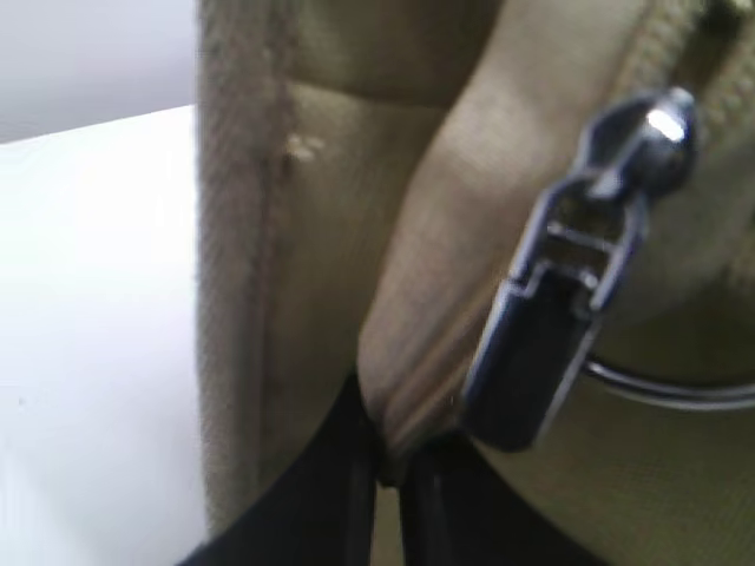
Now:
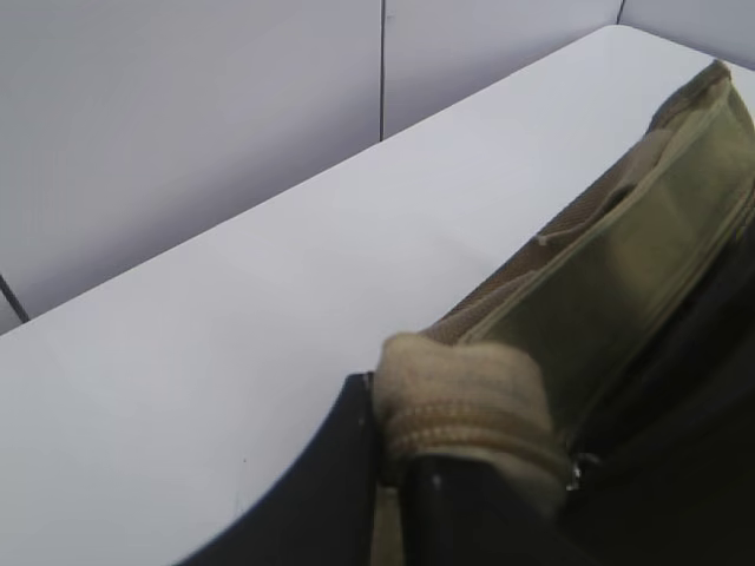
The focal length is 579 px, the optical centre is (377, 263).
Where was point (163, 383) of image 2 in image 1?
out of view
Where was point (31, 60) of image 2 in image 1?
out of view
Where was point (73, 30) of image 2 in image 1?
out of view
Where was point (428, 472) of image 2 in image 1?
on the gripper
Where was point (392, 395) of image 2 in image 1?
on the gripper
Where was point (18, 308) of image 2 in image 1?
out of view
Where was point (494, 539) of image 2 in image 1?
on the gripper
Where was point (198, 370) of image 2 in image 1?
out of view
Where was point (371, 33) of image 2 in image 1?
out of view
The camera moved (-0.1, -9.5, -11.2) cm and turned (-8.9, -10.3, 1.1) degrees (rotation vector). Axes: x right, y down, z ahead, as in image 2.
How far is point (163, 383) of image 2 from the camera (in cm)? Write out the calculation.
In image 1: out of view, so can't triangulate
Depth ≈ 36.3 cm
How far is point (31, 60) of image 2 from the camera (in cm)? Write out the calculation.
In image 1: out of view, so can't triangulate
Depth ≈ 33.0 cm
